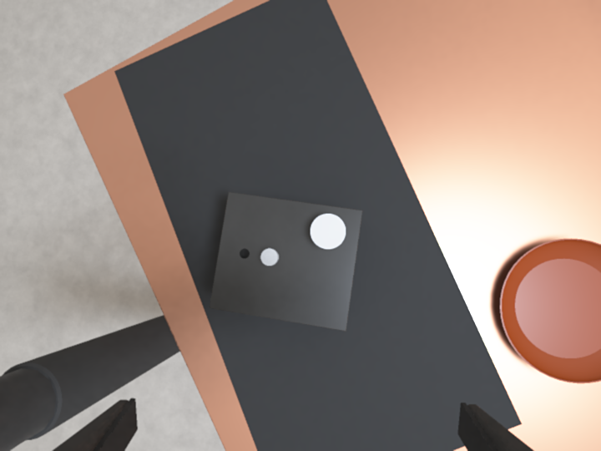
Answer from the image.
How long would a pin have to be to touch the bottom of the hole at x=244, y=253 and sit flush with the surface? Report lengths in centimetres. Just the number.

1.7

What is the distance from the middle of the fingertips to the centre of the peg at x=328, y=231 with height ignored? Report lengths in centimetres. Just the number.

7.8

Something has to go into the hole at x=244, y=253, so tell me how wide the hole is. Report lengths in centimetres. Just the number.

1.0

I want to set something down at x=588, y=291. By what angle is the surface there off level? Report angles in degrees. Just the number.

0

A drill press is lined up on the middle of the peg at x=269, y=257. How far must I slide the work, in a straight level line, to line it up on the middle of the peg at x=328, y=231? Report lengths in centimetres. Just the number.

6.3

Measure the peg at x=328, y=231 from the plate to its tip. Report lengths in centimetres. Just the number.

1.5

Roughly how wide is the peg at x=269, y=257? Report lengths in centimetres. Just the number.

1.7

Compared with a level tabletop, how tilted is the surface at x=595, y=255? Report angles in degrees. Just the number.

30

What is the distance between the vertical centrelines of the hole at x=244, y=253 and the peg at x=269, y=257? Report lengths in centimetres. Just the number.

2.7

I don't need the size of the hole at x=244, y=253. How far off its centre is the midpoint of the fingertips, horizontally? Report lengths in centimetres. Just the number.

9.6

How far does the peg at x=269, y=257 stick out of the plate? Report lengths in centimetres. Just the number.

0.7

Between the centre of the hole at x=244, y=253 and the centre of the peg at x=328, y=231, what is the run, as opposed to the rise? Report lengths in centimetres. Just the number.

8.8

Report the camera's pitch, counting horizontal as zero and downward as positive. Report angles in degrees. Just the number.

83

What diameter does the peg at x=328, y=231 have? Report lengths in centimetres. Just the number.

3.4

